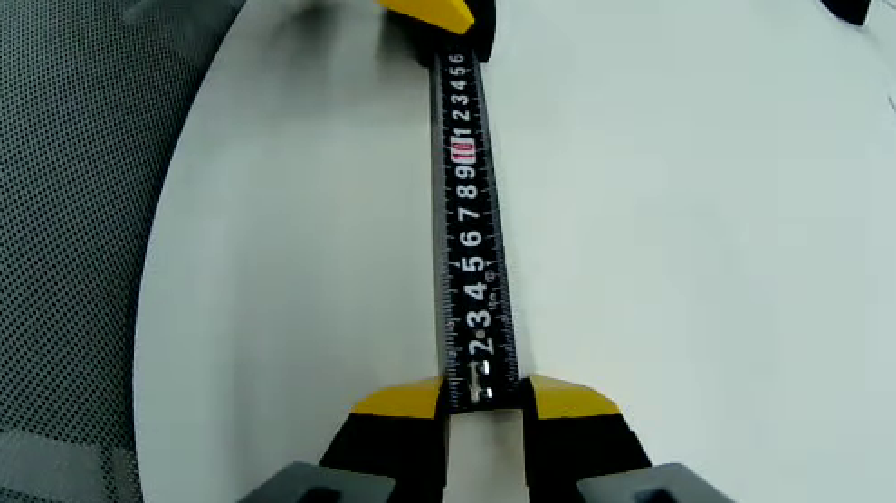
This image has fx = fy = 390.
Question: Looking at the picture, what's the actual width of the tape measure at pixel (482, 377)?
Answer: Approx. 2.3 centimetres.

